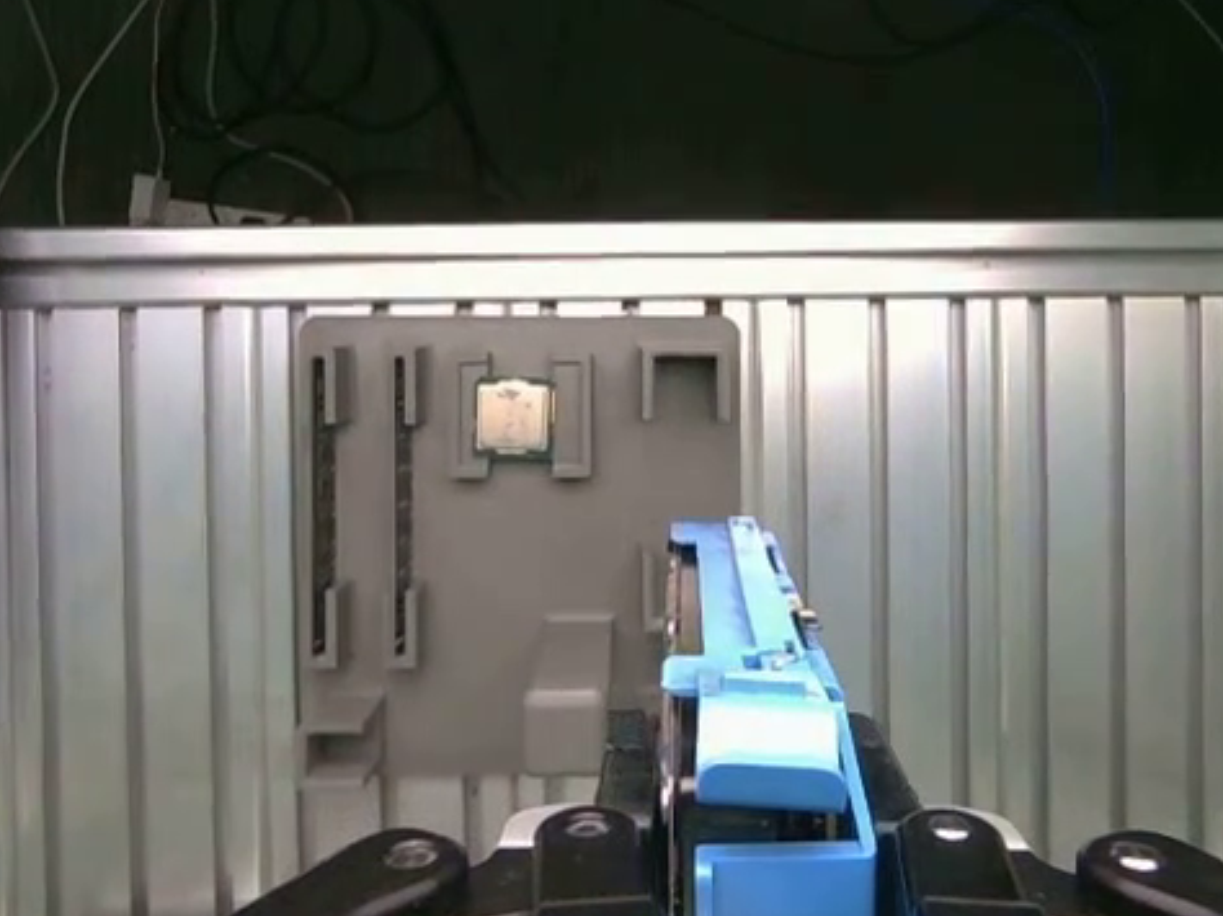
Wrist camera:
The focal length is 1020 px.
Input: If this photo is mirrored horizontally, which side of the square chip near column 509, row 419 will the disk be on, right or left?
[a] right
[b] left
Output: [b] left
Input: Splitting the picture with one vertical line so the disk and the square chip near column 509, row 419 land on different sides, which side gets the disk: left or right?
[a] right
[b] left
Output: [a] right
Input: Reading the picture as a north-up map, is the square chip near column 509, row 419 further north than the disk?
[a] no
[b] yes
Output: [b] yes
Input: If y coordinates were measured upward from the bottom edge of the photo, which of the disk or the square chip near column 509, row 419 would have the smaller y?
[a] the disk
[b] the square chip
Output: [a] the disk
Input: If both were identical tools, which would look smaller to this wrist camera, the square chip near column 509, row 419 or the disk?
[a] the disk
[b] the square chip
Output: [b] the square chip
